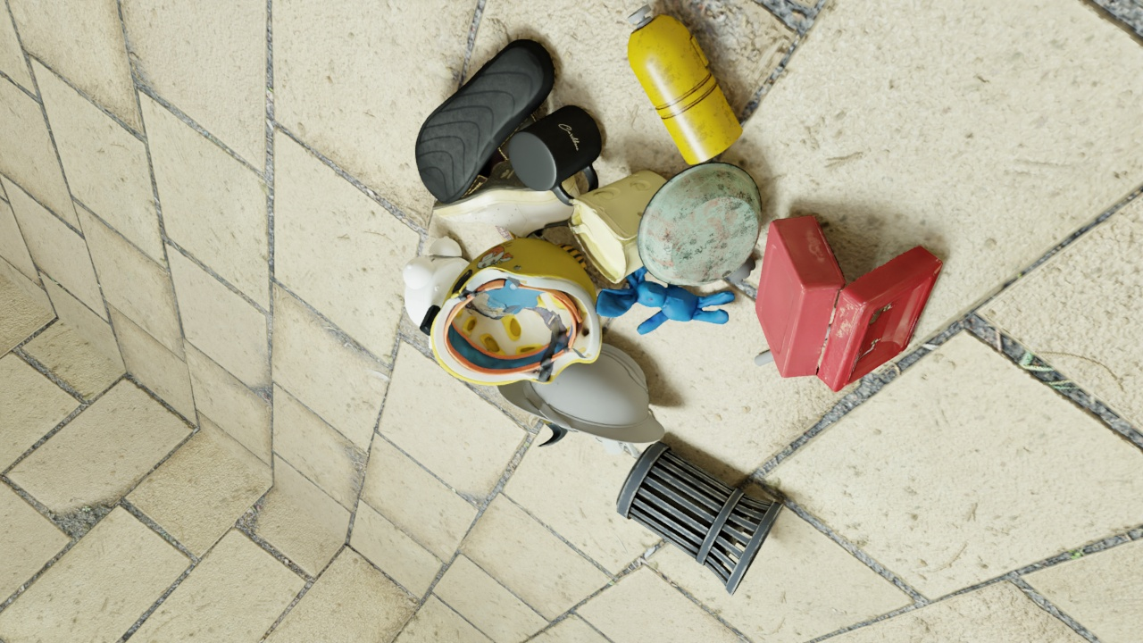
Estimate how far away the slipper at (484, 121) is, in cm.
105.3
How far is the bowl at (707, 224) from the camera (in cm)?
92.8
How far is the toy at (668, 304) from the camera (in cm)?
108.7
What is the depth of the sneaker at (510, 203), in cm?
114.0
